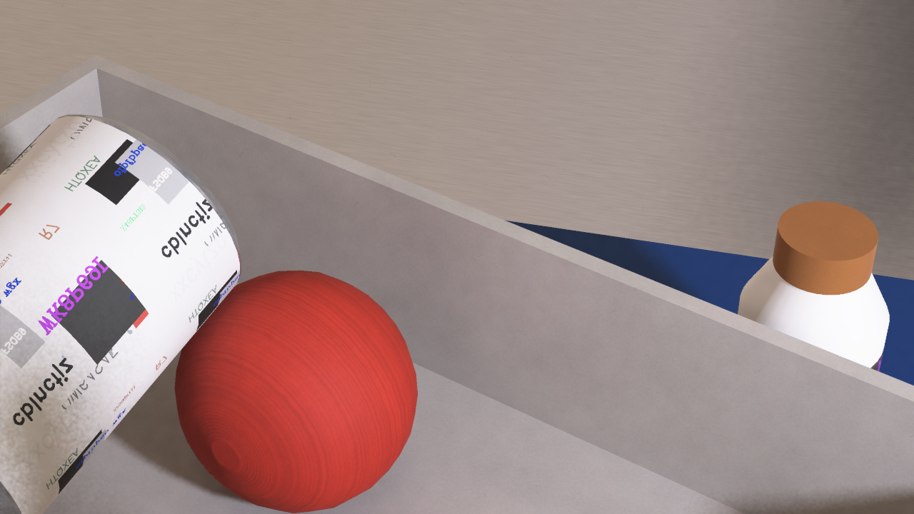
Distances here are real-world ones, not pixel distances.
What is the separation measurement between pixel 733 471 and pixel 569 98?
1.418 meters

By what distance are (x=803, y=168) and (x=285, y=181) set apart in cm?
131.7

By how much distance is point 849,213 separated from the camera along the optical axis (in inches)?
21.96

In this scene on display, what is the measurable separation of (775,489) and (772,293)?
65 millimetres

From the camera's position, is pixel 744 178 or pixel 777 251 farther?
pixel 744 178

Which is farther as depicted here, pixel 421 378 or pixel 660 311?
pixel 421 378

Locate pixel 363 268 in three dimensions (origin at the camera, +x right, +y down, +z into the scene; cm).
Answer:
(-3.2, 0.4, 63.5)

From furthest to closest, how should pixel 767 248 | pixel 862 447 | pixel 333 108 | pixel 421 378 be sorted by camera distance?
pixel 333 108 → pixel 767 248 → pixel 421 378 → pixel 862 447

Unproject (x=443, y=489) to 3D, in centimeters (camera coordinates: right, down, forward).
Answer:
(-0.4, 7.6, 59.6)

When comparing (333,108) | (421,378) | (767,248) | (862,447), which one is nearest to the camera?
(862,447)

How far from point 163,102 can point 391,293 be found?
0.108 m

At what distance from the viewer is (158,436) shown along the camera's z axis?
0.614 m

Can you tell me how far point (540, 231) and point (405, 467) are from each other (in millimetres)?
144

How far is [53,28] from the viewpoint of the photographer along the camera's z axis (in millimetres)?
2076

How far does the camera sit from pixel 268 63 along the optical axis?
2.025 metres

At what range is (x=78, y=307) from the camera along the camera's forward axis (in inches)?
19.75

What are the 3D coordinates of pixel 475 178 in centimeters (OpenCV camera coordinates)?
(1.9, -8.0, 185.8)

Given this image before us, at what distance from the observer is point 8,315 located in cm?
49.3

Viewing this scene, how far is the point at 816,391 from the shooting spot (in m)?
0.546

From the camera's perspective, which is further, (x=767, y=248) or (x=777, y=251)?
(x=767, y=248)

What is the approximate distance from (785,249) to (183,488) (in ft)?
0.683

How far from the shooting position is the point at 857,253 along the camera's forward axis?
0.542m

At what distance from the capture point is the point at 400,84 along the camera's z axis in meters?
1.996
